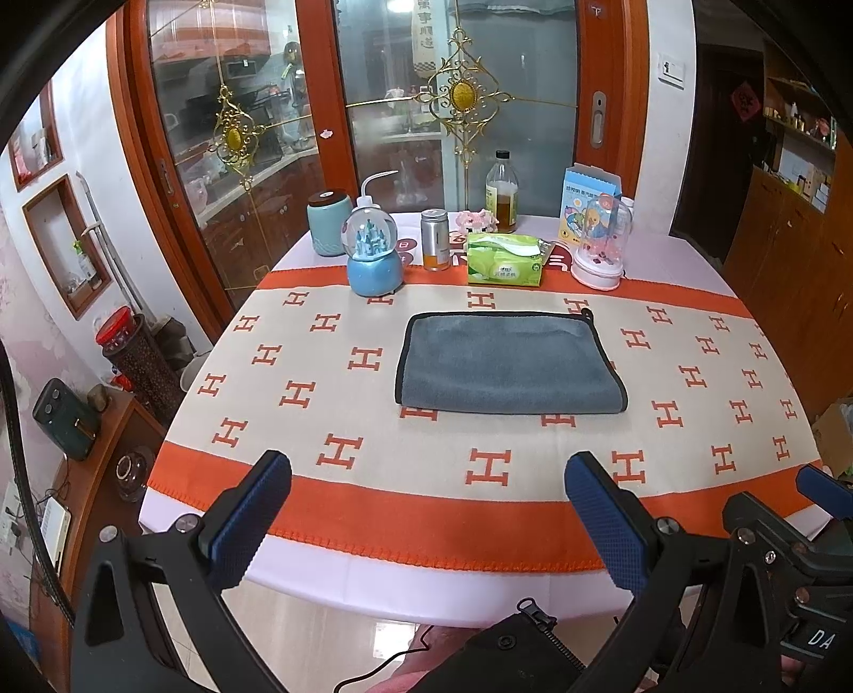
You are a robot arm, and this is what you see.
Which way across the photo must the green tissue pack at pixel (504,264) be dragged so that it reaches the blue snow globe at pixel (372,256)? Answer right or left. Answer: Left.
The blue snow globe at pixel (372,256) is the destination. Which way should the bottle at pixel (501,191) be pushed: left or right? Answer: Left.
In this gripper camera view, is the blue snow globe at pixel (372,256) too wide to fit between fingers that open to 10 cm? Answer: No.
